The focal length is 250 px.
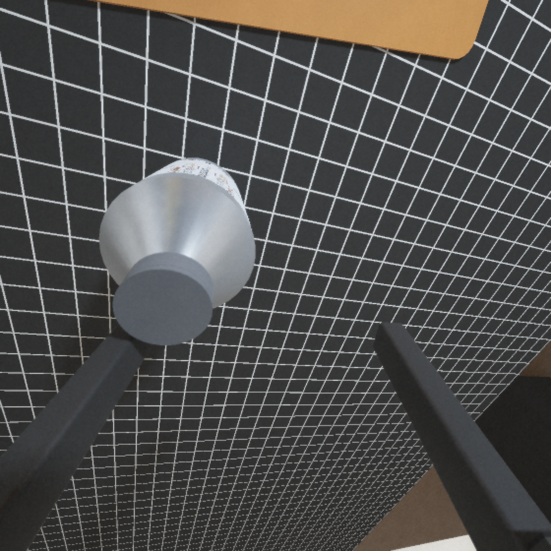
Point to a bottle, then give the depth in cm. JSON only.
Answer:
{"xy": [183, 227], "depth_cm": 9.5}

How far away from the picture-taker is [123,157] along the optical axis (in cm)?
18.4

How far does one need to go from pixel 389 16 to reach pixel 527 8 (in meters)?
0.11

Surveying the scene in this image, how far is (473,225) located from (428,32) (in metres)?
0.18

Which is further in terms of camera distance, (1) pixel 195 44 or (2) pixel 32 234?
(2) pixel 32 234

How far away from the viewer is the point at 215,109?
18.1cm

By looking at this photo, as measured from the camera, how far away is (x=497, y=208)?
0.27 metres

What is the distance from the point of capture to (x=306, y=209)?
0.748 ft

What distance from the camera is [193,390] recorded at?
311 millimetres

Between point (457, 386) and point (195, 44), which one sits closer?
point (195, 44)

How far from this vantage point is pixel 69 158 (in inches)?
7.02

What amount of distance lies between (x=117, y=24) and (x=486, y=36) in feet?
0.84

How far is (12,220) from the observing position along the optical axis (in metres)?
0.19

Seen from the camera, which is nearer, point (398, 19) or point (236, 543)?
point (398, 19)

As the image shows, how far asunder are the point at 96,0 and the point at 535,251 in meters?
0.47

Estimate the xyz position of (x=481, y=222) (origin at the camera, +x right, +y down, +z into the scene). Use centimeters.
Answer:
(22.1, -5.7, 27.2)

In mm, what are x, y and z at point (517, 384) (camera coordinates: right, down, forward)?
(1547, 696, 1621)

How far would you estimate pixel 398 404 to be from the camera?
1.369 feet
